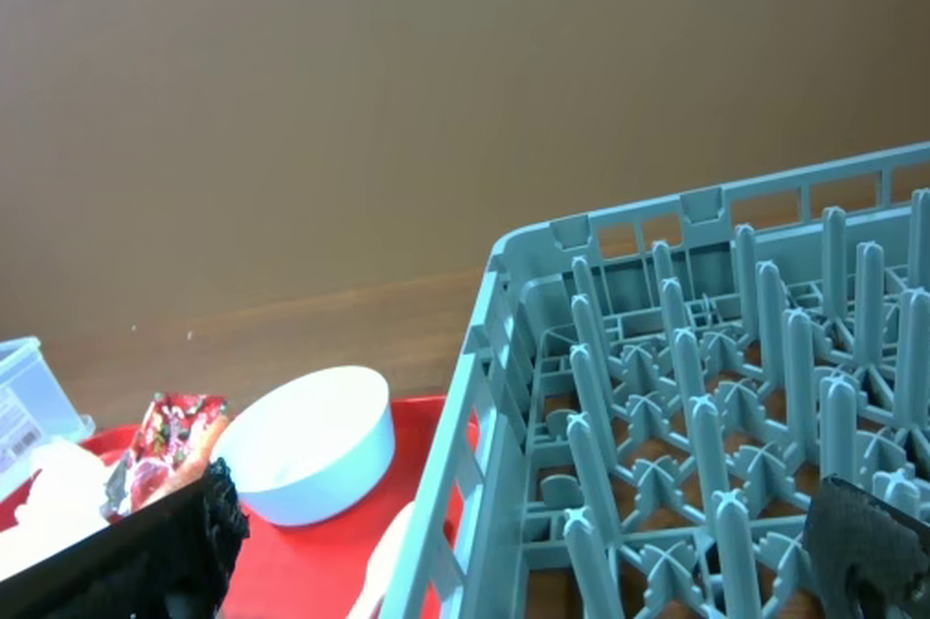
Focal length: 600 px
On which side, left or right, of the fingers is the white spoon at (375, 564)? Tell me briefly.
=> left
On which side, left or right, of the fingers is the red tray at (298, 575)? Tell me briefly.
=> left
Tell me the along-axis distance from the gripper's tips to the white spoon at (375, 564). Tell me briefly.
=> It's 15.5 centimeters.
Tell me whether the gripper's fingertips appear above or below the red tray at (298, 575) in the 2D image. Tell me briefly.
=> The gripper's fingertips appear above the red tray at (298, 575) in the 2D image.
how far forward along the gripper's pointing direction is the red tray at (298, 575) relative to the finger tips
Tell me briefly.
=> Estimated 17.0 centimeters.
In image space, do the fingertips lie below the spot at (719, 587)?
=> No.
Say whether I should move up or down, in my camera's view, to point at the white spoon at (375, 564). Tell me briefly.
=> Down, as the camera sees it.
